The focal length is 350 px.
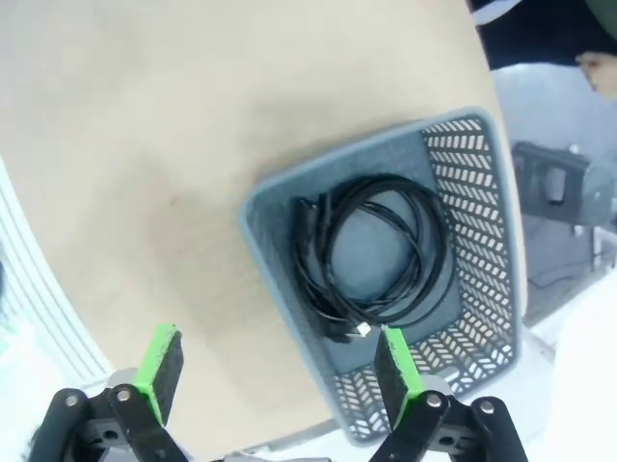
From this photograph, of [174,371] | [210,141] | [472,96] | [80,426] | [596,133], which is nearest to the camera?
[80,426]

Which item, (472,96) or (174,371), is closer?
(174,371)

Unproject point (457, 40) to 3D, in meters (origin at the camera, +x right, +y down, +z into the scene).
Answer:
(0.177, -0.237, 0.344)

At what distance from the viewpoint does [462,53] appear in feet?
1.147

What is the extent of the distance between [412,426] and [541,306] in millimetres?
2073

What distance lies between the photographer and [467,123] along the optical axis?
0.281 metres

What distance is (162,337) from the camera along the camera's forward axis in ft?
0.383

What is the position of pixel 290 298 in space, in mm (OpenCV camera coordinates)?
(-16, 54, 318)

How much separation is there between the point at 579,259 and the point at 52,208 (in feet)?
7.573

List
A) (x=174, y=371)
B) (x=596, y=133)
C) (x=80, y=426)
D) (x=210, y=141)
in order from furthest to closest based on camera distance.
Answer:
(x=596, y=133)
(x=210, y=141)
(x=174, y=371)
(x=80, y=426)

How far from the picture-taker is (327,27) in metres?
0.320

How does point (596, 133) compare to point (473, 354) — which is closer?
point (473, 354)

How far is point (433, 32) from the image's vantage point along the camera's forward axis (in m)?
0.337

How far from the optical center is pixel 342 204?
14.04 inches

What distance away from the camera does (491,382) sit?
1.145ft

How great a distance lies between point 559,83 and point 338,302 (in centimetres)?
173.2

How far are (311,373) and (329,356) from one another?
143mm

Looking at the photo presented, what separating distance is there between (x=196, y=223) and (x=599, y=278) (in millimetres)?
2389

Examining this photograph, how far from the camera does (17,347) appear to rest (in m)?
0.478

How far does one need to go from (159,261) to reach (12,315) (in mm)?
428

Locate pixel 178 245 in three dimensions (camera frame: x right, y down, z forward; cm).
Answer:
(-14.1, 0.7, 36.5)

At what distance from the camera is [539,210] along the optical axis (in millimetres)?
1347
